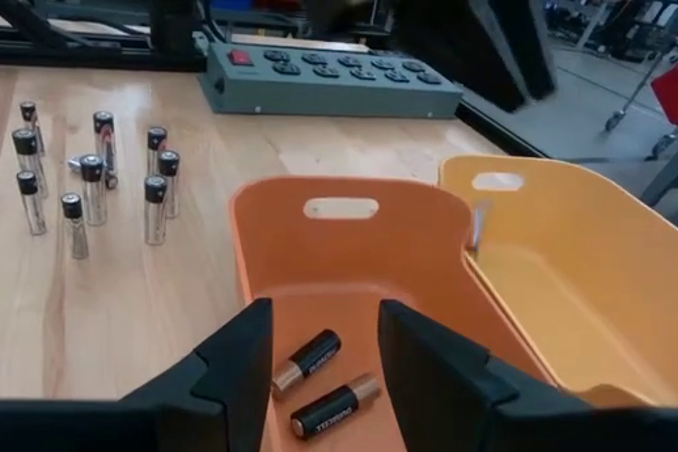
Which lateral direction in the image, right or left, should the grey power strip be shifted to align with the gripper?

right

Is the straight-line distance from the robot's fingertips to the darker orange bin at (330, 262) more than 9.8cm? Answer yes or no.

yes

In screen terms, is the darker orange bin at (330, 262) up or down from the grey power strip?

down

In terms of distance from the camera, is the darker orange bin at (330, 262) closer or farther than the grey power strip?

closer

